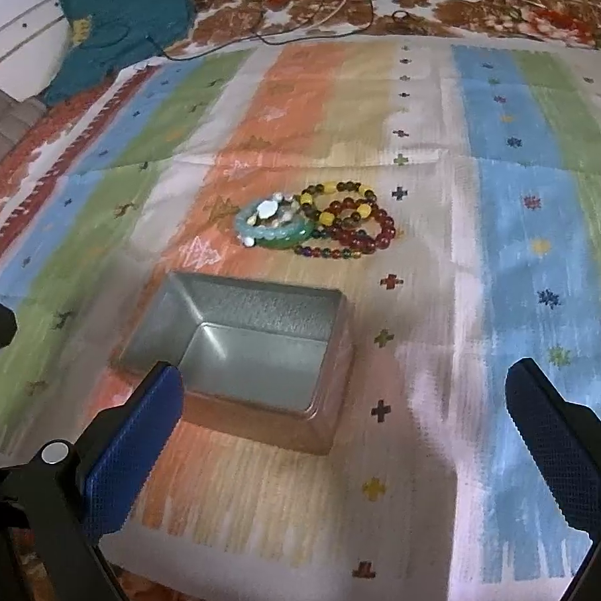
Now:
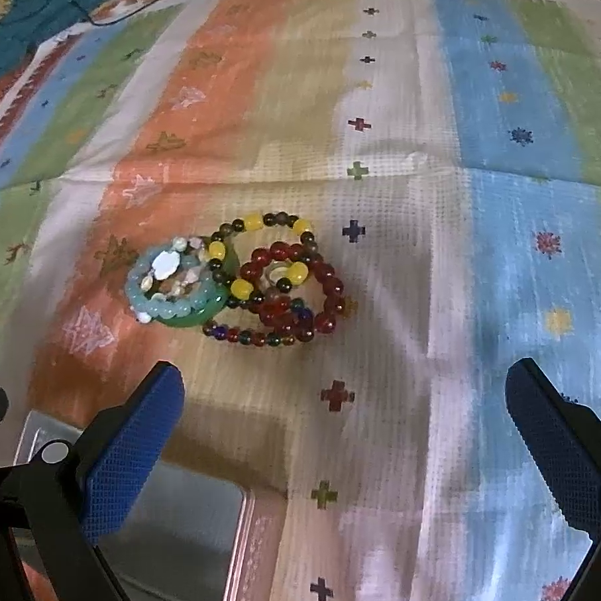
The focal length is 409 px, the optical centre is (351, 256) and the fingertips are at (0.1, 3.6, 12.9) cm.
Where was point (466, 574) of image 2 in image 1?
[490, 399]
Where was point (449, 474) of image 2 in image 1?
[470, 327]
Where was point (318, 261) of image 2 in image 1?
[376, 208]
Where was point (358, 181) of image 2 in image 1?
[401, 166]
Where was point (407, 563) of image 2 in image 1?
[445, 384]
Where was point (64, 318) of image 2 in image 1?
[179, 244]
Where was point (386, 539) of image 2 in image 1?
[429, 366]
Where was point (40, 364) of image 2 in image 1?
[155, 274]
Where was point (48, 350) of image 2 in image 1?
[163, 264]
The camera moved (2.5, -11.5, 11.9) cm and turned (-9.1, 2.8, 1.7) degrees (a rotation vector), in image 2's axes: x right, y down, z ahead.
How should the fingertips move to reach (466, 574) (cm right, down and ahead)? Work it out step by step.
Match in image 1: (490, 399)
Lens distortion: too large to triangulate
Depth ≈ 16.3 cm
Right of the camera ≈ 6.2 cm
Down from the camera ≈ 17.0 cm
Offset = (right, down, depth) − fingertips = (6.2, 17.0, 16.3) − (0.1, 3.6, 12.9) = (6.1, 13.4, 3.4) cm
If I closed now, would that point be between the fingertips? no
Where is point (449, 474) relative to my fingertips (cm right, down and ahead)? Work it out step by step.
Match in image 1: (470, 327)
Lens distortion: too large to triangulate
Depth ≈ 19.5 cm
Right of the camera ≈ 5.3 cm
Down from the camera ≈ 11.8 cm
Offset = (right, down, depth) − fingertips = (5.3, 11.8, 19.5) − (0.1, 3.6, 12.9) = (5.2, 8.2, 6.6) cm
If I closed now, would that point be between the fingertips? no
